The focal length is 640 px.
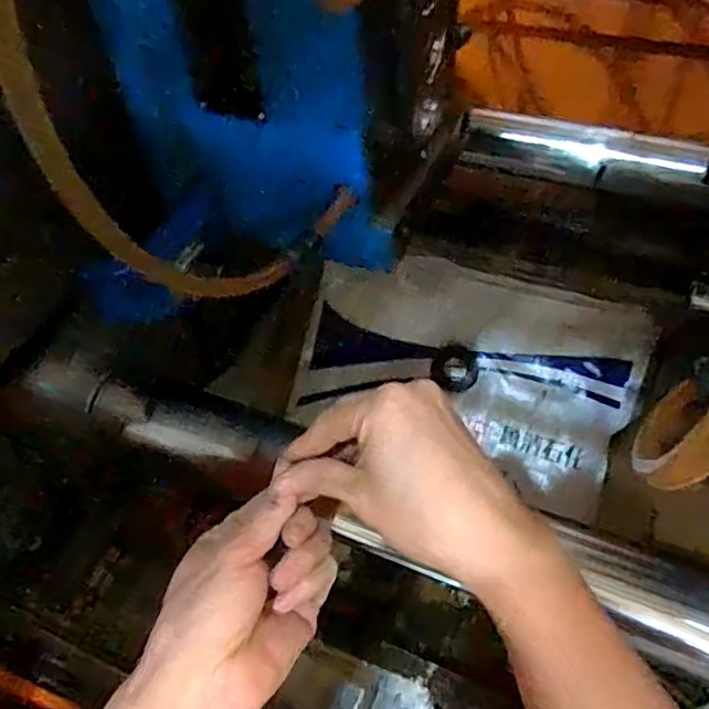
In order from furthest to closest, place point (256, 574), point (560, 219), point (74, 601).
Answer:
point (560, 219) → point (74, 601) → point (256, 574)

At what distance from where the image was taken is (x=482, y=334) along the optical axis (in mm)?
1032

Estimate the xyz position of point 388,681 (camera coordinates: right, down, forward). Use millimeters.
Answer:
(28, 269, 526)

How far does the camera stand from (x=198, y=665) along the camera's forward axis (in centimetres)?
28.3

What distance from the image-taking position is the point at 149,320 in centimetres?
53.9

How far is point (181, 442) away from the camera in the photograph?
611mm

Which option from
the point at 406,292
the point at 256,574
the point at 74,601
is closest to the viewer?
the point at 256,574

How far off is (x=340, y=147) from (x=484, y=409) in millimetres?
609

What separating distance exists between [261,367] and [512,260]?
51.1cm

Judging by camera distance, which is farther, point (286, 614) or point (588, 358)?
point (588, 358)

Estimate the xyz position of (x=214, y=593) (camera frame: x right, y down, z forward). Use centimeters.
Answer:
(-6.5, 11.1, 29.8)

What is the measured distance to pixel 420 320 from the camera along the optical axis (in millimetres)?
1042

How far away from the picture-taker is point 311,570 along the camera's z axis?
0.327 metres

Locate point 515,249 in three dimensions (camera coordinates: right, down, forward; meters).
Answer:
(0.244, -0.160, 0.973)

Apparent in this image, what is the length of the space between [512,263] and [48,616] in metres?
0.757

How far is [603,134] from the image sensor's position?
71.6 centimetres

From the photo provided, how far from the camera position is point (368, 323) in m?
1.047

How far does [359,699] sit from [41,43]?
532mm

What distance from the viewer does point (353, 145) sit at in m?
0.516

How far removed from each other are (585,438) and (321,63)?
708mm

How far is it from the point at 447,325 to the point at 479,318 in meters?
0.052

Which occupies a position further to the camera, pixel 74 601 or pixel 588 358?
pixel 588 358

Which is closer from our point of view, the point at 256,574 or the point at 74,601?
the point at 256,574
